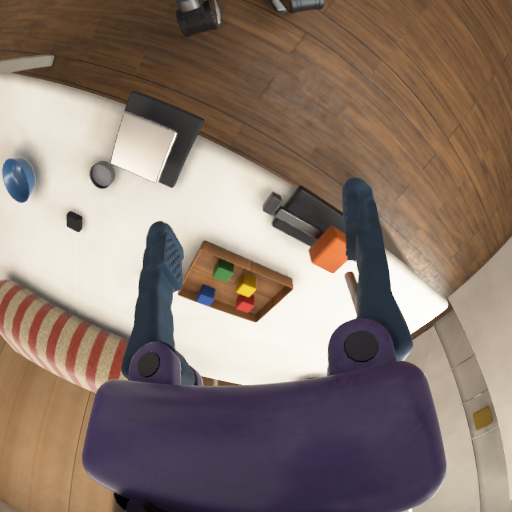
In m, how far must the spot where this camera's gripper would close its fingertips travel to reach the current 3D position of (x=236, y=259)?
0.38

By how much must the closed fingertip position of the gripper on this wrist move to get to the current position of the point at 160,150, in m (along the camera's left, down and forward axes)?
(0.143, -0.136, 0.169)

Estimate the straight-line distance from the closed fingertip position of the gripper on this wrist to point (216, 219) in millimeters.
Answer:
340

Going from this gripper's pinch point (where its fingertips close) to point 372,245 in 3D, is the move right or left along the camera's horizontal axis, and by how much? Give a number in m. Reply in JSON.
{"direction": "right", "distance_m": 0.045}

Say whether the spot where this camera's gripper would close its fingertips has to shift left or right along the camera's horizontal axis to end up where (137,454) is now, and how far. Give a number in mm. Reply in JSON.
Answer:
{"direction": "left", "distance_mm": 26}

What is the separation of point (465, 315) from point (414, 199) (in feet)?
4.87

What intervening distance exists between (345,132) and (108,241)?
1136 millimetres

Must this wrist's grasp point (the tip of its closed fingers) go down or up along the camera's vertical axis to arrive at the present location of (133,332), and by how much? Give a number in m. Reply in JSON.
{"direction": "down", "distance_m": 0.052}

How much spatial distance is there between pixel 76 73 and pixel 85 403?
133.87 inches

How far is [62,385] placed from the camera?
1936 millimetres

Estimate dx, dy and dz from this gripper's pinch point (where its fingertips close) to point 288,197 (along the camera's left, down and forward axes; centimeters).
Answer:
(-6.2, -8.8, 29.4)

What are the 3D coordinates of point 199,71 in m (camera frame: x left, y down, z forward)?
(0.262, -0.855, 0.814)

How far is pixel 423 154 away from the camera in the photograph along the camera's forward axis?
102.7 cm

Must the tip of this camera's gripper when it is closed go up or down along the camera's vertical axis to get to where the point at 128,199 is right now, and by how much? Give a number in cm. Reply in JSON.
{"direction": "up", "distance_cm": 9.5}

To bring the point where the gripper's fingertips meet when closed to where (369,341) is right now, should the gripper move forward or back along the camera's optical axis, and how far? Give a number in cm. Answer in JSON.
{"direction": "back", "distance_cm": 8.1}

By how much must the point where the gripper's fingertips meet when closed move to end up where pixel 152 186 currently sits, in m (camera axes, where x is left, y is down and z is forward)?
(0.202, -0.113, 0.274)

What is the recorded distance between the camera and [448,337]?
2041 millimetres

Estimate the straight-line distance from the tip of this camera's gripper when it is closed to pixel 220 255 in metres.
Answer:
0.36

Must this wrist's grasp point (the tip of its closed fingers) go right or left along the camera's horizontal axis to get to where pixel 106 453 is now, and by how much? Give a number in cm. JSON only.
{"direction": "left", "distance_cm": 3.5}

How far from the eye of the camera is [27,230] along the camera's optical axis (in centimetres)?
46.3
